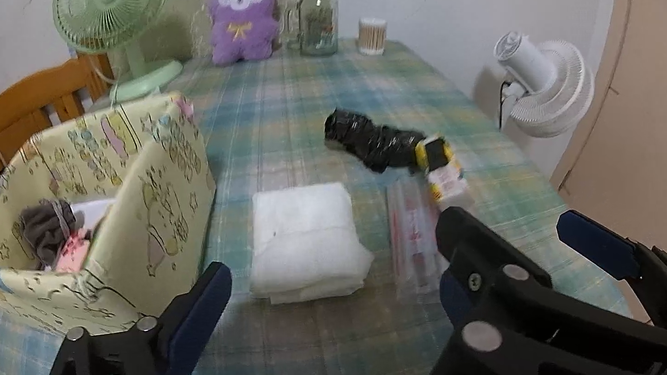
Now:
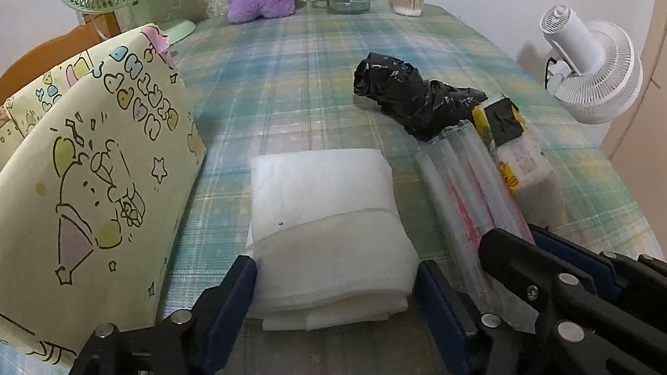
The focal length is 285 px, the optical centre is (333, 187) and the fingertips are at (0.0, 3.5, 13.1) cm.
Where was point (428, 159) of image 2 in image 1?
[380, 187]
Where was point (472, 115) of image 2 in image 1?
[415, 150]
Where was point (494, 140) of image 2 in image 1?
[429, 167]
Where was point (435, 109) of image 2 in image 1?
[385, 149]
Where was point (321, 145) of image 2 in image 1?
[302, 180]
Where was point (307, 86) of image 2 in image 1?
[288, 131]
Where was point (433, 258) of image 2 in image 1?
[382, 254]
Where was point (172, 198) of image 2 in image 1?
[200, 221]
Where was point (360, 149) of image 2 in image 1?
[329, 184]
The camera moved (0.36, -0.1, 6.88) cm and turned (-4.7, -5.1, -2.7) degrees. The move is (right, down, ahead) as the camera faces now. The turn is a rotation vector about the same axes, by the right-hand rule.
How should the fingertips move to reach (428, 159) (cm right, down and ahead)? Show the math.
In image 1: (380, 187)
Lens distortion: too large to triangulate
Depth by eye ≈ 15.2 cm
Right of the camera ≈ 5.3 cm
Down from the camera ≈ -1.6 cm
Offset = (right, down, depth) - fingertips = (5.3, -1.6, 15.2) - (0.0, 3.5, 13.1) = (5.3, -5.1, 2.1) cm
Is that point where the fingertips would close? no
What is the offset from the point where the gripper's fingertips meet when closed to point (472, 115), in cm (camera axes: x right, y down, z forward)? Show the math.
In image 1: (415, 150)
Lens distortion: too large to triangulate
Depth by eye ≈ 16.6 cm
Right of the camera ≈ 9.1 cm
Down from the camera ≈ -4.7 cm
Offset = (right, down, depth) - fingertips = (9.1, -4.7, 16.6) - (0.0, 3.5, 13.1) = (9.1, -8.2, 3.5) cm
Is that point where the fingertips would close? no
